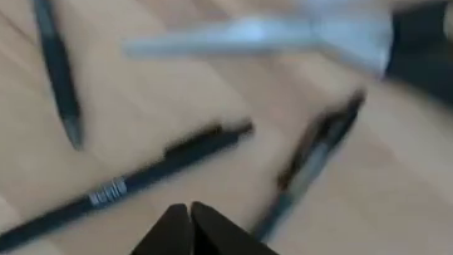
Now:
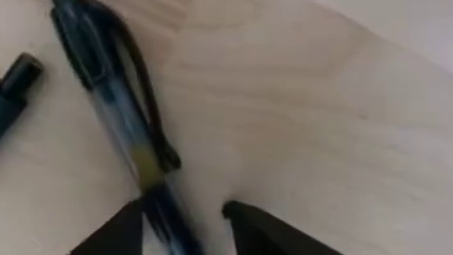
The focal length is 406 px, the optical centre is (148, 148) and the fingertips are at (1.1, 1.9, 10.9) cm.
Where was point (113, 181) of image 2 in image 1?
[254, 193]
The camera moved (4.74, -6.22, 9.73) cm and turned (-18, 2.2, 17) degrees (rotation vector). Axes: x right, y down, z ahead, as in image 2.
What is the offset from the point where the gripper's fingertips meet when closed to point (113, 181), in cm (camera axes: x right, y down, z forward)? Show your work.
Match in image 1: (254, 193)
Lens distortion: small
With the camera's turn undone = (254, 193) rotated by (18, -2.2, -17) degrees = (230, 34)
Parallax in y = 34 - 181 = -147 px
Pixels from centre = 34 - 148 = -114 px
Depth = (focal length * move down - pixels from centre * move ahead) / parallax = (406 * (-6.22) - (-114) * 9.73) / (-147) = (-2525.32 - (-1109.22)) / (-147) = -1416.1 / (-147) = 9.6 cm
Right of the camera = (x - centre x) * depth / focal length = (113 - 148) * 9.6 / 406 = -0.8 cm
Down from the camera = (y - centre y) * depth / focal length = (181 - 148) * 9.6 / 406 = 0.8 cm
From the fingertips = (right, down, depth) - fingertips = (-0.8, 0.8, 9.6) - (1.1, 1.9, 10.9) = (-1.9, -1.1, -1.3) cm
Would closing now pinch that exact spot? maybe
